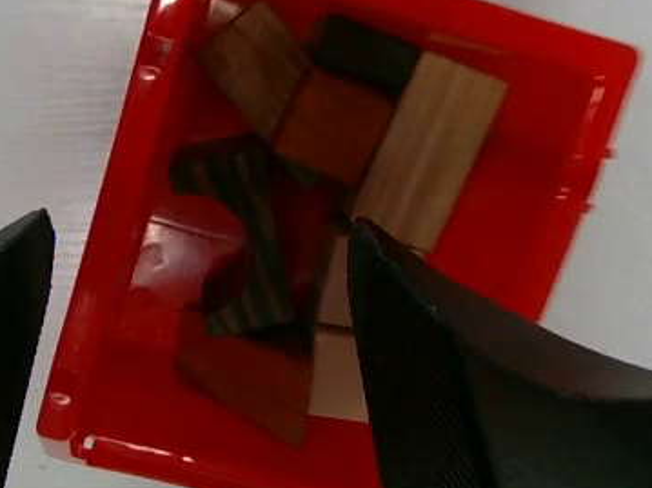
Prompt: After rotating the image 180 degrees, would the lighter brown cube seen at (251, 64) be shown lower than the tan block seen at (431, 149)?
Response: Yes.

Prompt: In image pixel coordinates, with x growing rightward, does the lighter brown cube seen at (251, 64) have a smaller x value than the tan block seen at (431, 149)?
Response: Yes.

Prompt: Moving leftward in the image from the tan block seen at (431, 149), is the gripper heading toward or away from the lighter brown cube seen at (251, 64)?
Response: Toward.

Prompt: Suppose the lens faces north horizontally: is the bin seen at (109, 249) more to the east or west of the image centre?
Response: West.

Prompt: Right or left: which direction should I push the bin seen at (109, 249) to widen its gap from the photo's centre line?
Response: Left.

